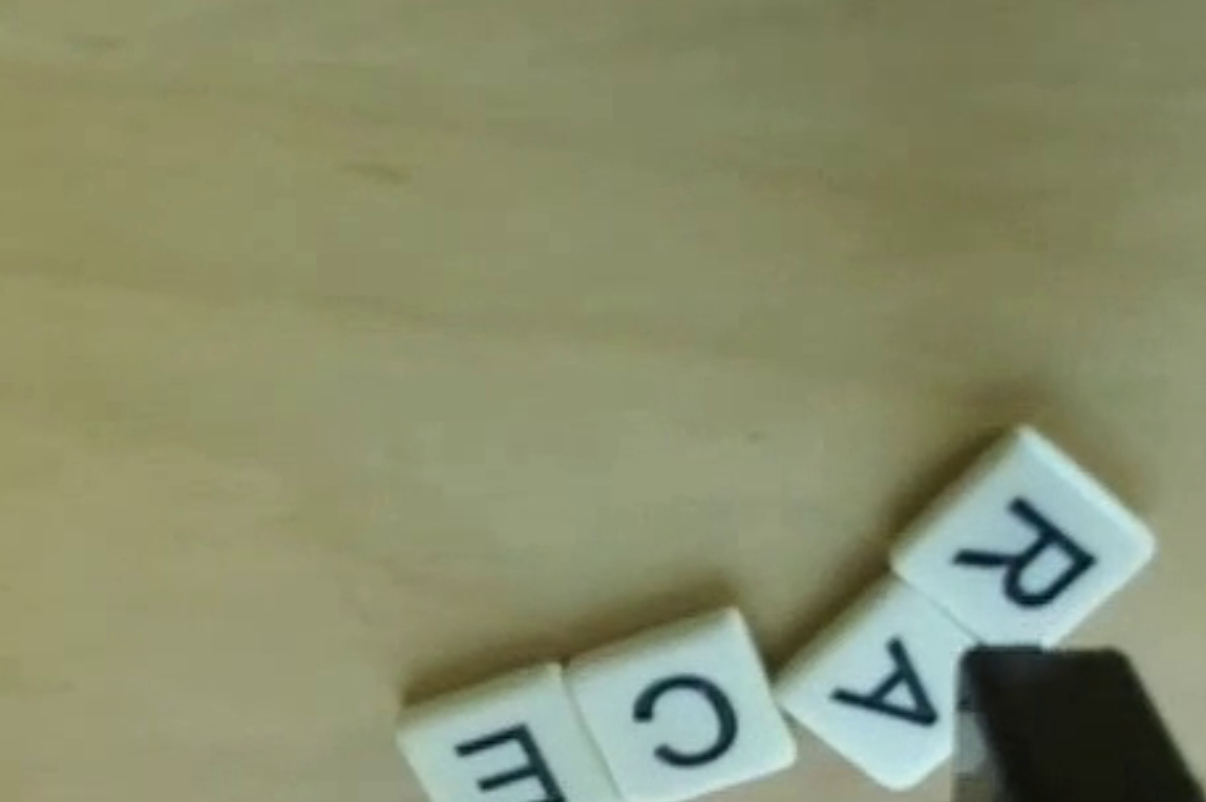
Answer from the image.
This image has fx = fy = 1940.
Please tell me the depth of the letter tile at pixel (679, 716) as seen from the camera. (Unit: cm)
19

Let me know whether the letter tile at pixel (679, 716) exceeds 0.78 centimetres in width.
Yes.

